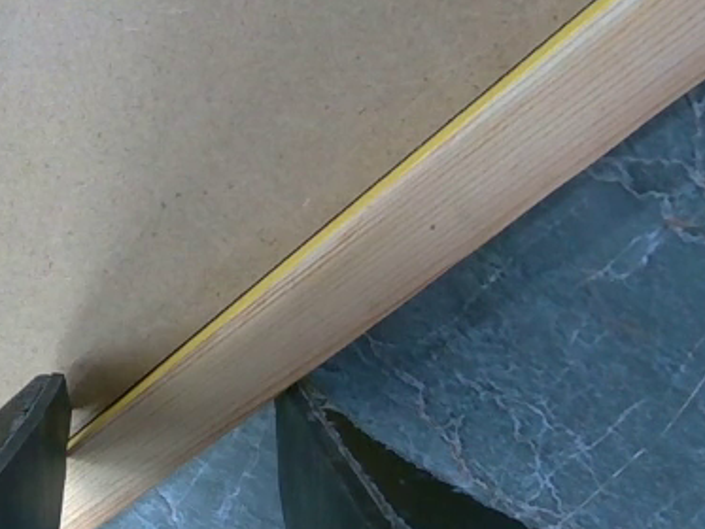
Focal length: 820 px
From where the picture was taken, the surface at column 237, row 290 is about 0.137 meters away.
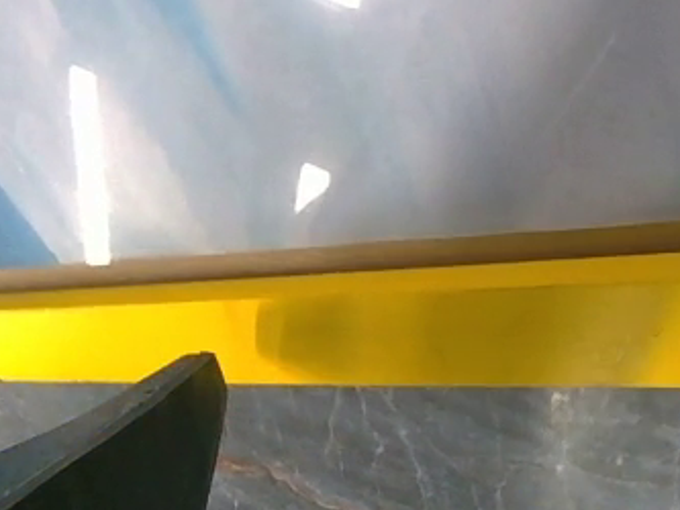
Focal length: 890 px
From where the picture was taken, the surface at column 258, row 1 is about 0.138 meters away.
